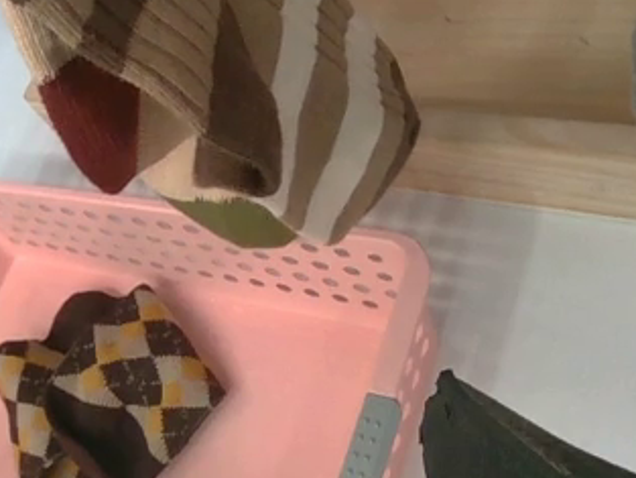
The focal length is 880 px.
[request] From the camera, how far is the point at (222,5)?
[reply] Approximately 0.207 m.
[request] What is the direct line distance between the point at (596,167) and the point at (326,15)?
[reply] They're about 0.171 m apart.
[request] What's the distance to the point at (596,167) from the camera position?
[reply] I'd estimate 0.381 m.
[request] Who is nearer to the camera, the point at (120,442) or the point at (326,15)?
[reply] The closer one is the point at (326,15).
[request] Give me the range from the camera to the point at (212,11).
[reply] Somewhere near 0.202 m.
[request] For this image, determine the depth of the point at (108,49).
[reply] It's roughly 0.171 m from the lens.
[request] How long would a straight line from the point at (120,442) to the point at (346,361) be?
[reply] Roughly 0.114 m in a straight line.
